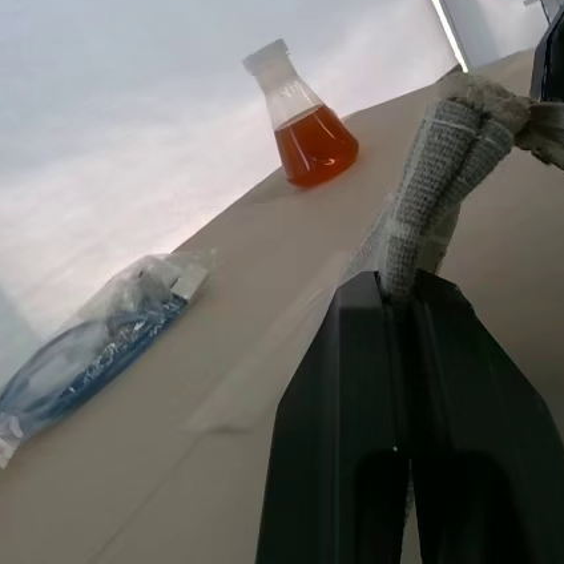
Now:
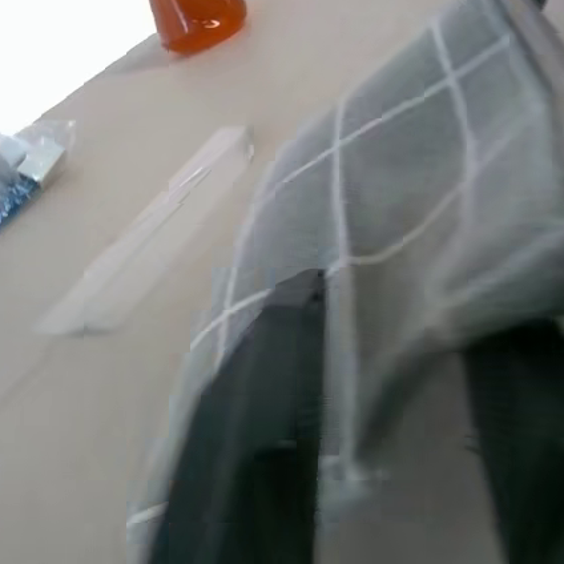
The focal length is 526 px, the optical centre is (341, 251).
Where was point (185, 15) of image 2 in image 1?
[306, 155]
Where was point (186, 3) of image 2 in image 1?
[307, 146]
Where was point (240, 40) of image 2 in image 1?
[352, 174]
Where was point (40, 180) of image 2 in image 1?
[188, 298]
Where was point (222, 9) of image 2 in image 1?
[338, 149]
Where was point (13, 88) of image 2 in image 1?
[166, 219]
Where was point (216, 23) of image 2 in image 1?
[332, 160]
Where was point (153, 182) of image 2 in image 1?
[281, 301]
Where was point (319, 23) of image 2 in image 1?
hidden
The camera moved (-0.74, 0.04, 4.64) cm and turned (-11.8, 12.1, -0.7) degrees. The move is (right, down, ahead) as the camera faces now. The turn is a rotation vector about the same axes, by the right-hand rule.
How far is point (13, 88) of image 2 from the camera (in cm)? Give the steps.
In image 1: (166, 219)
Lens distortion: too large to triangulate
Depth by eye: about 77.7 cm
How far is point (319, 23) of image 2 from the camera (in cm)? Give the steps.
In image 1: hidden, so can't triangulate
Depth by eye: about 51.3 cm
